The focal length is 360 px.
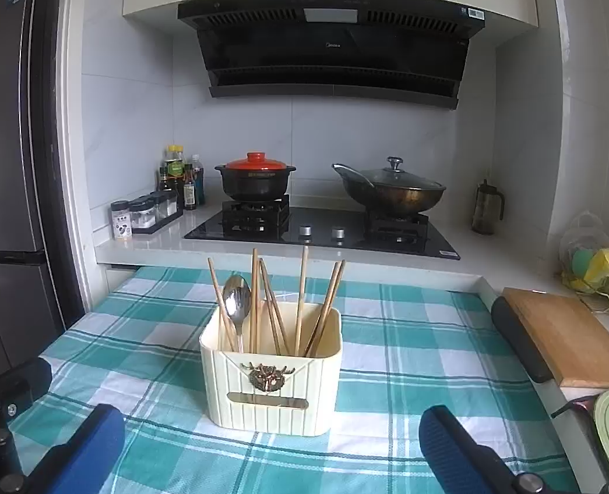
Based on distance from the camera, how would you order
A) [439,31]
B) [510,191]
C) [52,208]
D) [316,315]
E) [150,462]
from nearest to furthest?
[150,462] → [316,315] → [52,208] → [439,31] → [510,191]

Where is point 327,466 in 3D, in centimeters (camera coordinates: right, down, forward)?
(3.2, 25.2, 35.8)

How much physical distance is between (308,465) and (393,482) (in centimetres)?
10.4

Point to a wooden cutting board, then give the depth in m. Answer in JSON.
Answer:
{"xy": [568, 340], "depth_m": 0.483}

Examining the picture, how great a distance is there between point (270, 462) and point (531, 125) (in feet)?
3.732

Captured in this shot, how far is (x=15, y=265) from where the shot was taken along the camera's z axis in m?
0.887

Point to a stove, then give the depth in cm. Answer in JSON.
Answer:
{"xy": [317, 230], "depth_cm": 106.6}

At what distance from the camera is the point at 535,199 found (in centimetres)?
91.2

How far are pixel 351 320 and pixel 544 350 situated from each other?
1.224ft

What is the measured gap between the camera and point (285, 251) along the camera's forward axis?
880 mm

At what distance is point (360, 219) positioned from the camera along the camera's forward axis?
122.5 centimetres

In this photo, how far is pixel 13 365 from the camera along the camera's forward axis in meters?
1.050

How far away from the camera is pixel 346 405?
1.512 feet

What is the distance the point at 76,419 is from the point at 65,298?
25.67 inches

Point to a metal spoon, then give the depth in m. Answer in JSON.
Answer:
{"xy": [237, 305], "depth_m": 0.471}

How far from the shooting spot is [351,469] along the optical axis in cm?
35.4

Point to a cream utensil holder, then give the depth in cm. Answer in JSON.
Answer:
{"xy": [271, 375], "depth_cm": 37.1}

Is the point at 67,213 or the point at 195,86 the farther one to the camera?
the point at 195,86

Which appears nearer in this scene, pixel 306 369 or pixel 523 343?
pixel 306 369

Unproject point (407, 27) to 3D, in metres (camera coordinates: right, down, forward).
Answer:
(0.339, -0.712, 0.956)

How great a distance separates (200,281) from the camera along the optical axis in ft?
2.698
